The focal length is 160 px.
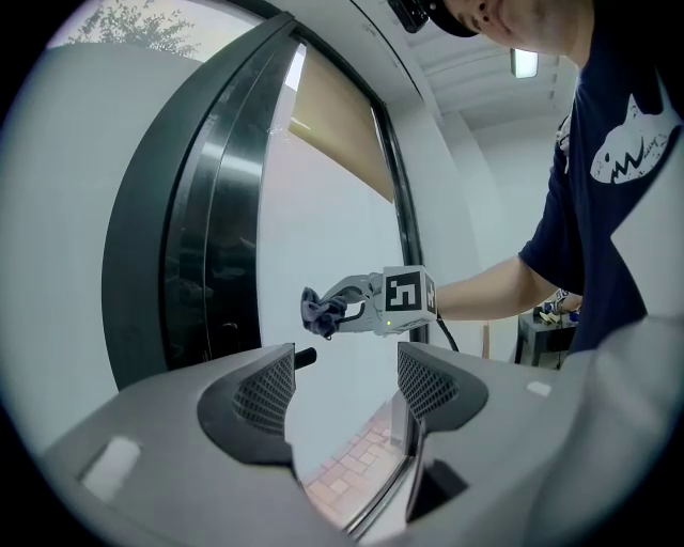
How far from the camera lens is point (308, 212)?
0.351 meters

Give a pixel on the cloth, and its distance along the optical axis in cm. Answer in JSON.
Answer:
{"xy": [319, 311], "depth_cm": 27.1}

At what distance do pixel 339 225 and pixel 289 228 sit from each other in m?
0.160

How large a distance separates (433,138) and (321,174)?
907 mm

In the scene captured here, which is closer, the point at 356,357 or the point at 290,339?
the point at 290,339

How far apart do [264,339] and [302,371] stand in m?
0.111

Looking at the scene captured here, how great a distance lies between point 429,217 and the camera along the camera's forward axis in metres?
0.789

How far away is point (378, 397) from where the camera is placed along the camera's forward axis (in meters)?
0.475

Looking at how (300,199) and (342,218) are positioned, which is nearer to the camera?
(300,199)

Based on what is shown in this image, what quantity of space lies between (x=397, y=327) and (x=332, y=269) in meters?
0.229

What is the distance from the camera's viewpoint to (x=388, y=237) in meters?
0.664

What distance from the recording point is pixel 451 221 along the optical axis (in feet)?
2.374

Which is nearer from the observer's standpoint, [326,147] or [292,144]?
[292,144]

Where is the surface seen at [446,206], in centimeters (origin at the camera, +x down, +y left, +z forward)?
(-33.9, -54.2, 73.7)

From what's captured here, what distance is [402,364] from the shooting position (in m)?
0.089

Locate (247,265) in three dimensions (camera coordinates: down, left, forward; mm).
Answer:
(-8, 144, 220)

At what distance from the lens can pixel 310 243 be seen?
346mm

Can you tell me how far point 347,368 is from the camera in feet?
1.257
